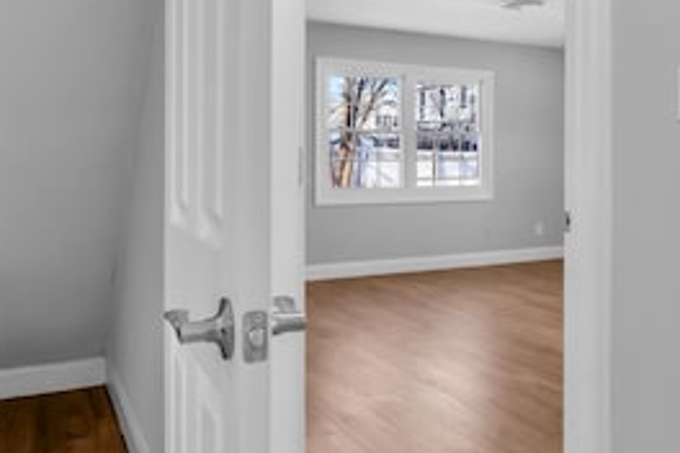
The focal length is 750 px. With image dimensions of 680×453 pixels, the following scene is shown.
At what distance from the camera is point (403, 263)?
7495 millimetres

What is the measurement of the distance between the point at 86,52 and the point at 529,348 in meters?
2.91

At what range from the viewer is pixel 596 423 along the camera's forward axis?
196 cm

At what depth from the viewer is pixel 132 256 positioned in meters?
3.02

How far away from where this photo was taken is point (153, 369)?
247cm

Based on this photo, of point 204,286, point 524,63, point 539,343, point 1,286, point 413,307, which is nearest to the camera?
point 204,286

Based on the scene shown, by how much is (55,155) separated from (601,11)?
6.56 ft

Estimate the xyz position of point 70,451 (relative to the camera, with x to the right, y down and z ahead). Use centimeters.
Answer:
(-95, 82, 321)

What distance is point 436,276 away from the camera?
23.7 ft

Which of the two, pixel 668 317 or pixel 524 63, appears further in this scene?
pixel 524 63

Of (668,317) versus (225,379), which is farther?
(668,317)

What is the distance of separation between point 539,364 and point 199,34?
326 cm

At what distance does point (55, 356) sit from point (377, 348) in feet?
5.33

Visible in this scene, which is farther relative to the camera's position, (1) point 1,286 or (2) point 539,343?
(2) point 539,343

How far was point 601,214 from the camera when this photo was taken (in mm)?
1905

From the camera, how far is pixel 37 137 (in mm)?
2868

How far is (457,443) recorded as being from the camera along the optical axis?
9.81 feet

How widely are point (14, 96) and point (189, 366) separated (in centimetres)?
170

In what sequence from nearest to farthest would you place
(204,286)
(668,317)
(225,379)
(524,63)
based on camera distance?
(225,379), (204,286), (668,317), (524,63)

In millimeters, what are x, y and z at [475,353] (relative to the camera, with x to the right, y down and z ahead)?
(800, 731, 4331)

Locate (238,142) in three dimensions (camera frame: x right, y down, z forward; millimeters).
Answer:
(-109, -100, 921)

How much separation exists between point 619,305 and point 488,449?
121 cm

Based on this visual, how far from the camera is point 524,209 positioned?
8.03 metres
